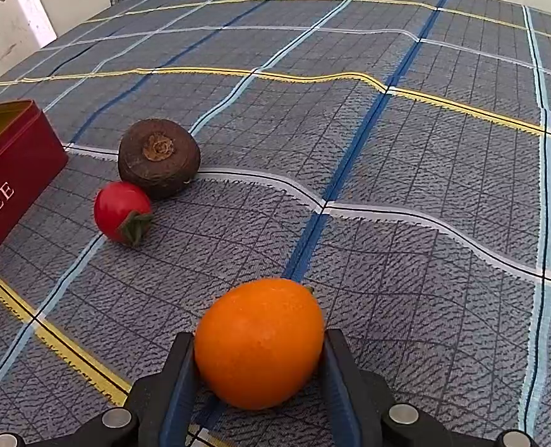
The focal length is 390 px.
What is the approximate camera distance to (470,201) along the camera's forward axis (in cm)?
16.2

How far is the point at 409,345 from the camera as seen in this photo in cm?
12.1

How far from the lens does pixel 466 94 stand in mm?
222

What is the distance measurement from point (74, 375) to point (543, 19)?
533 mm

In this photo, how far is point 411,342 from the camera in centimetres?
12.2

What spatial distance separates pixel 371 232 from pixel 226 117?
0.127 metres

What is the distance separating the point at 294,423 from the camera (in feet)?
0.355

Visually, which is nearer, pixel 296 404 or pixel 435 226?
pixel 296 404

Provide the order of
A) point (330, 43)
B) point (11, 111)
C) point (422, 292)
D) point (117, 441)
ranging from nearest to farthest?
point (117, 441), point (422, 292), point (11, 111), point (330, 43)

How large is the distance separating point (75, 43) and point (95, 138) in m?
0.367

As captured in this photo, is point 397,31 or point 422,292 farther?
point 397,31

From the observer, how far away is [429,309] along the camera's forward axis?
0.129 m

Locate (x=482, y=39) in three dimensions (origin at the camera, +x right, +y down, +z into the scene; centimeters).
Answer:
(18.6, -16.7, 28.6)

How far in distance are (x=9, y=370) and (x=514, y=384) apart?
202mm

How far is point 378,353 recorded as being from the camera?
0.121 m

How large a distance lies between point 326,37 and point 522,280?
0.263 meters

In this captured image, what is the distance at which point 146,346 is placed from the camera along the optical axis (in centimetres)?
13.7

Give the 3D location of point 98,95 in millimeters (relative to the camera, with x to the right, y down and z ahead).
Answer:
(-156, -116, 309)

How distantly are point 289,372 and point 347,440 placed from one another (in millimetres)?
28

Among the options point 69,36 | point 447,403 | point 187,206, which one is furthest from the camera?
point 69,36

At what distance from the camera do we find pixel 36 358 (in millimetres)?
138

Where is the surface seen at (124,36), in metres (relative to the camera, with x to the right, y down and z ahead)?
(-0.193, -0.248, 0.441)

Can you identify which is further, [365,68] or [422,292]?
[365,68]
